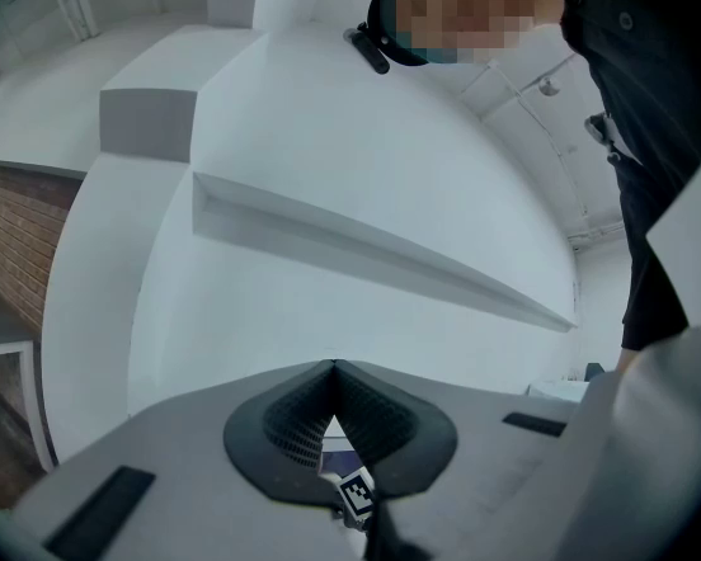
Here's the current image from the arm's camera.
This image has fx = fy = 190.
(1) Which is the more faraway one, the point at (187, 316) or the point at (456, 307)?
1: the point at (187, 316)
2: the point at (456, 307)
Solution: 2
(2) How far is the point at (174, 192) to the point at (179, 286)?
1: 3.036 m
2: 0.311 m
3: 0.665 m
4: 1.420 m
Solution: 2
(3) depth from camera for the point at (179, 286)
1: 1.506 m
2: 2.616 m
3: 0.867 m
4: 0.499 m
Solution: 4
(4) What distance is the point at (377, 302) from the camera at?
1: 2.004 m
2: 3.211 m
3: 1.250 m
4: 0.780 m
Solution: 4
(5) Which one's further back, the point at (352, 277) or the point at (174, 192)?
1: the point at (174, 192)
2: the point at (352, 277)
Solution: 2
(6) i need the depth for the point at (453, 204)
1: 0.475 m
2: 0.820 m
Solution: 2
